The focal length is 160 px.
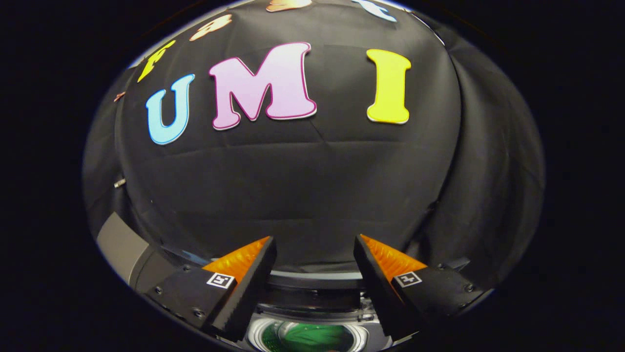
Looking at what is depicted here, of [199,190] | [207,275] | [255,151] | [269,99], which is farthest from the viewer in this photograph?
[199,190]

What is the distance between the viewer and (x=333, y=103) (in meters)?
0.41

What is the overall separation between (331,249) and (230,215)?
50.3 centimetres

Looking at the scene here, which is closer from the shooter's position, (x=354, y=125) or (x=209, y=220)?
(x=354, y=125)

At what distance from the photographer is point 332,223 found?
61.2 centimetres

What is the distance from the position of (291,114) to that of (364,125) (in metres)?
0.22

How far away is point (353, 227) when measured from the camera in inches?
24.41

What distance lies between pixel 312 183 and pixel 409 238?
63.5cm

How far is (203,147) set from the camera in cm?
47.0

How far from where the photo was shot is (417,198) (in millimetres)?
553

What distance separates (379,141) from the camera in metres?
0.46

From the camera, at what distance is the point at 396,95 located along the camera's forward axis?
38.0cm

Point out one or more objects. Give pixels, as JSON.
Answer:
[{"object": "washing machine", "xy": [307, 313]}]

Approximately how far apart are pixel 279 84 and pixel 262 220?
58.9cm

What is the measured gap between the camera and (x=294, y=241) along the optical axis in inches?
26.18

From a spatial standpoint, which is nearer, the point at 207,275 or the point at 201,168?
the point at 207,275

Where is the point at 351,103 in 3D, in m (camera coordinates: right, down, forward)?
(0.101, -0.253, 0.409)

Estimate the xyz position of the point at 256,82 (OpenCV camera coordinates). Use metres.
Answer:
(-0.188, -0.341, 0.373)
